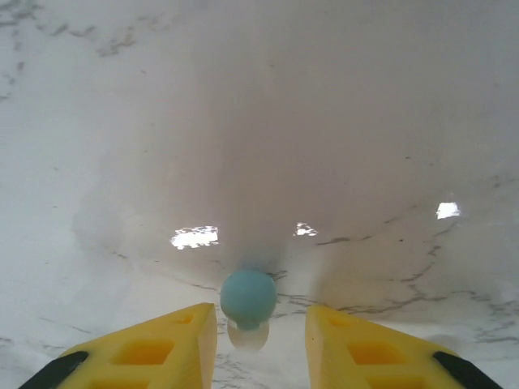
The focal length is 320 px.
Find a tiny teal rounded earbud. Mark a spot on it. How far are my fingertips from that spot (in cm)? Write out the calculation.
Where the fingertips would meet: pixel (260, 318), depth: about 9.3 cm
Tiny teal rounded earbud: pixel (247, 295), depth: about 9.0 cm
Forward = object depth - fingertip depth = 9.0 - 9.3 = -0.3 cm
Right of the fingertips: about -0.4 cm
Down from the fingertips: about -0.8 cm
Straight-line distance = sqrt(forward^2 + right^2 + down^2) = sqrt((-0.3)^2 + (-0.4)^2 + (-0.8)^2) = 0.9 cm
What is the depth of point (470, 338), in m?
0.089
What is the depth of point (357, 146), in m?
0.072
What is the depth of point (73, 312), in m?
0.130
